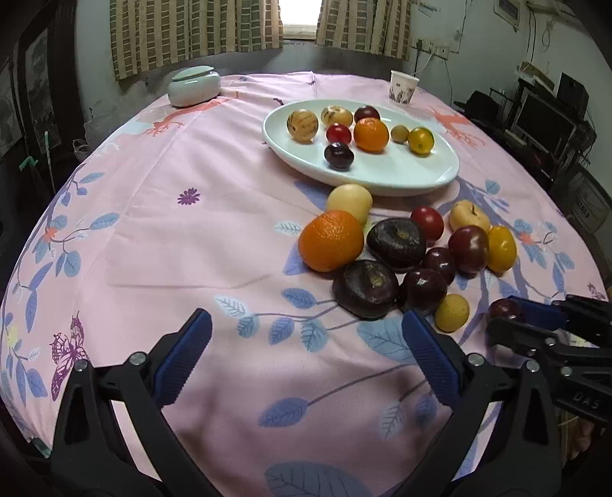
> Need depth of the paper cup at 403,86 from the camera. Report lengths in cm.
42.9 centimetres.
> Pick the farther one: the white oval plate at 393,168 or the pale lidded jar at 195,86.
The pale lidded jar.
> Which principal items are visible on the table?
The table holds a pink floral cloth, a white plate, assorted round fruit-like objects, dark brown mushroom-like objects and a pale lidded jar.
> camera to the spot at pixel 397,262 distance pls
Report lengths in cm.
16.0 centimetres.
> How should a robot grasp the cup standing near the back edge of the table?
Gently by its sides, without crushing it.
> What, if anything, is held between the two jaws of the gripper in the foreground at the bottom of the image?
Nothing; the jaws are open.
